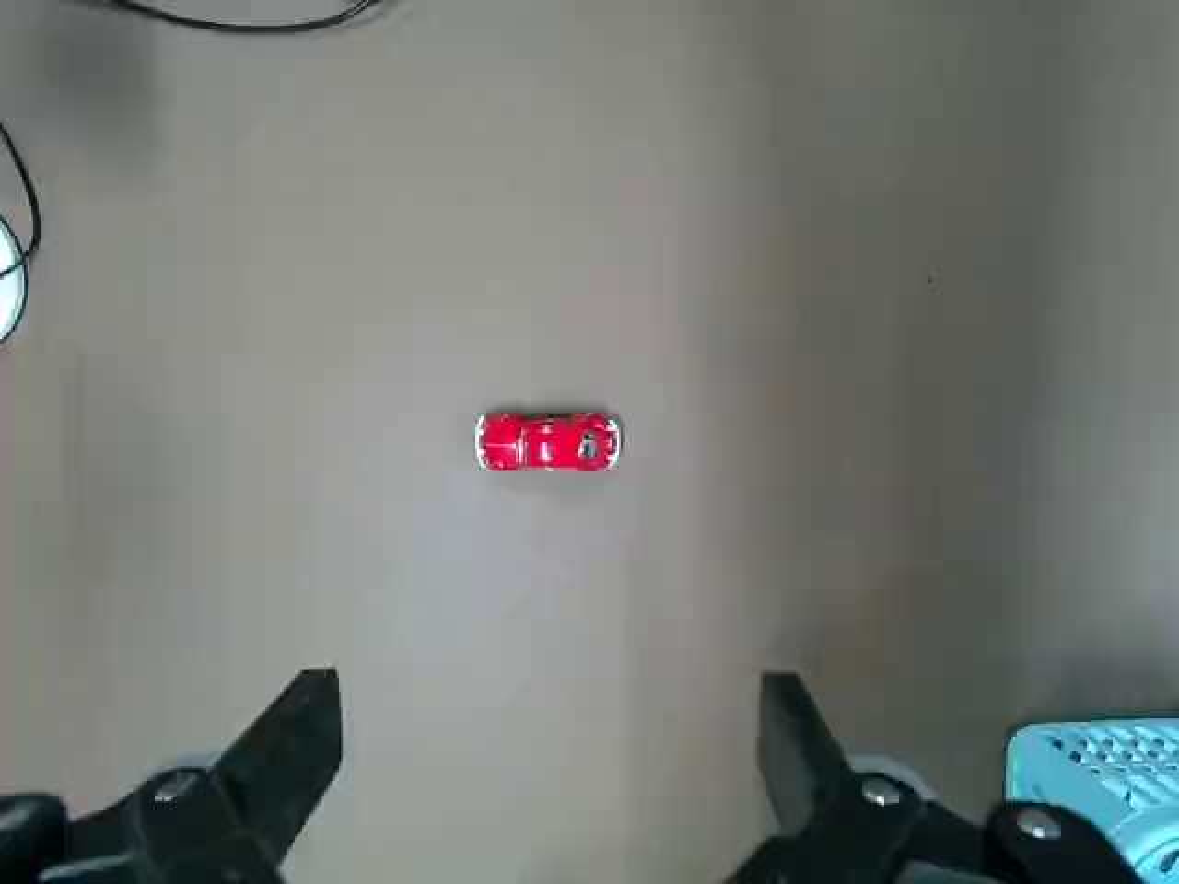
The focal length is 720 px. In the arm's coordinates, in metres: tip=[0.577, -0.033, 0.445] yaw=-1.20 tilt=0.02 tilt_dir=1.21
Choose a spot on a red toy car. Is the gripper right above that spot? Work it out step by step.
Red toy car: pixel (583, 442)
Going straight down, the gripper lands at: (599, 456)
Gap right in the image: about -0.013 m
Gap up in the image: about 0.010 m
Image right, in the arm's axes = (cos(yaw), sin(yaw)) = (cos(-1.20), sin(-1.20)) = (0.362, -0.932)
Image up, in the arm's axes = (-sin(yaw), cos(yaw)) = (0.932, 0.362)
Move = gap right * image right + gap up * image up = -0.013 * (0.362, -0.932) + 0.010 * (0.932, 0.362) = (0.005, 0.016) m
Goal = tip + move = (0.577, -0.033) + (0.005, 0.016) = (0.582, -0.017) m
Length of the move = sqrt(0.005^2 + 0.016^2) = 0.017 m
Lined up (within 0.02 m)? 0.017 < 0.02, so yes
